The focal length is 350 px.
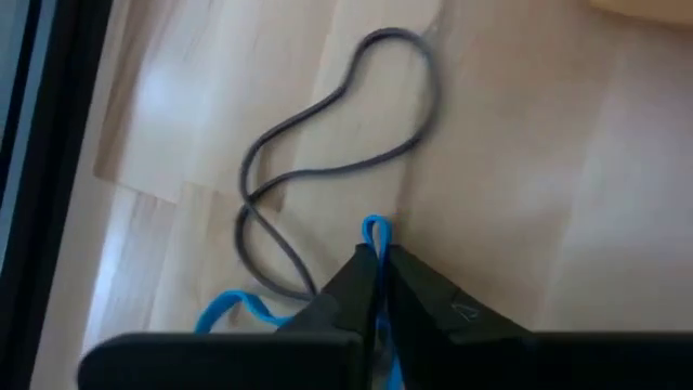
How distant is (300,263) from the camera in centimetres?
12.0

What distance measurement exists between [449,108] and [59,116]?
0.493 ft

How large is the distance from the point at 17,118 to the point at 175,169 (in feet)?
0.20

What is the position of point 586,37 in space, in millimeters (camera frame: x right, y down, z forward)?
(68, -46, 100)

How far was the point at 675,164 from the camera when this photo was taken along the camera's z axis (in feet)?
0.31

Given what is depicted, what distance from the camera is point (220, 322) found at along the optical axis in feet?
0.42

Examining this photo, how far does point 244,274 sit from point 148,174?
0.06 meters

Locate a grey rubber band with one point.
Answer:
(326, 153)

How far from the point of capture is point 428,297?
2.81 inches

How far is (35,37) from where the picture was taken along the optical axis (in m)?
0.13

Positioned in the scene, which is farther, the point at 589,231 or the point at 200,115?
the point at 200,115

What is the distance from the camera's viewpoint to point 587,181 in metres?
0.10

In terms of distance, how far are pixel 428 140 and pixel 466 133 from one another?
1.2 cm

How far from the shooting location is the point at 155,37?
5.43 inches

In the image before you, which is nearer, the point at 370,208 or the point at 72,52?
the point at 370,208

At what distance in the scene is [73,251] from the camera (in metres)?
0.15

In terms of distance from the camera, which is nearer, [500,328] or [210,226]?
[500,328]

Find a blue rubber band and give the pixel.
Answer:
[376,232]

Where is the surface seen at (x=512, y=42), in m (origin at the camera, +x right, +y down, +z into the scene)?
(0.049, -0.047, 0.105)
